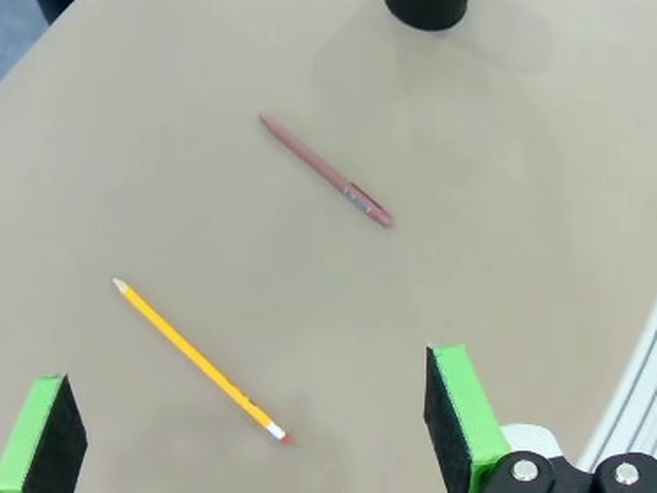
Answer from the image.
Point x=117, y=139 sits 517 mm from the camera.
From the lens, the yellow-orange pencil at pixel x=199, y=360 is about 468 mm away.
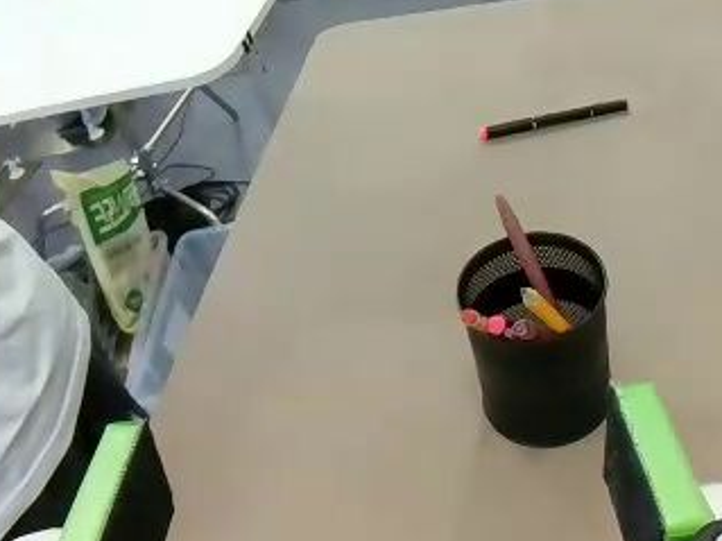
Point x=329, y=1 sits 3131 mm from the camera.
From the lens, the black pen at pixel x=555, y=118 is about 695 mm away.
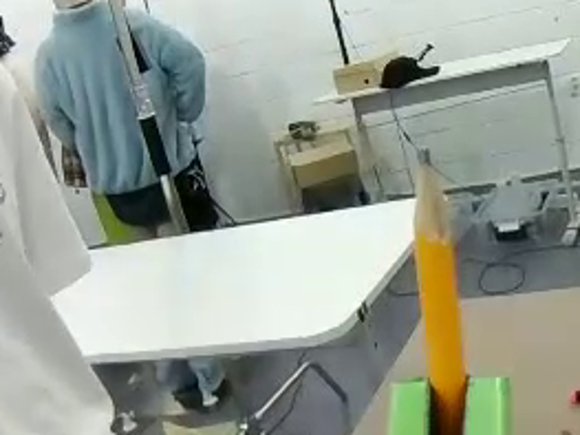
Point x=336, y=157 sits 4113 mm from the camera.
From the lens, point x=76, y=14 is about 2715 mm away.
